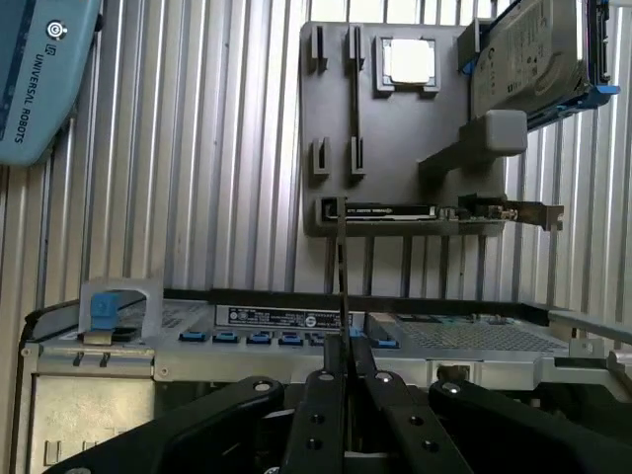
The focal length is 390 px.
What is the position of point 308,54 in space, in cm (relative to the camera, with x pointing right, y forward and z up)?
(-0.7, 38.9, 18.8)

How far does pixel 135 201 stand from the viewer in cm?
37.8

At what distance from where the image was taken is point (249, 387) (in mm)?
103

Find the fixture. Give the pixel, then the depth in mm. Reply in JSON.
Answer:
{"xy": [396, 138], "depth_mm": 392}

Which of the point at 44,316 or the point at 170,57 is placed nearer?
the point at 44,316

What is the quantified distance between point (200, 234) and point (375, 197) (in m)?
0.18

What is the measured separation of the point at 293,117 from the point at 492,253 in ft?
0.83

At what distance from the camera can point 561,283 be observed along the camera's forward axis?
417mm

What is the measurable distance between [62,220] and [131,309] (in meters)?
0.15

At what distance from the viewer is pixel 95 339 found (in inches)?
8.67

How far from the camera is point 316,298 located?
1.246 feet

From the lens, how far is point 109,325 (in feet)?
0.73

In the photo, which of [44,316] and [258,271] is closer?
[44,316]

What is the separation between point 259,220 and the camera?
15.31 inches

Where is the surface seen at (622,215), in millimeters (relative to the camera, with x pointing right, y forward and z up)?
(341, 425, 29)

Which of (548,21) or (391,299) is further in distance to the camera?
(391,299)

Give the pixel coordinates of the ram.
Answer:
[343,256]

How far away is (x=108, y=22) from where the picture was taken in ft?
1.24
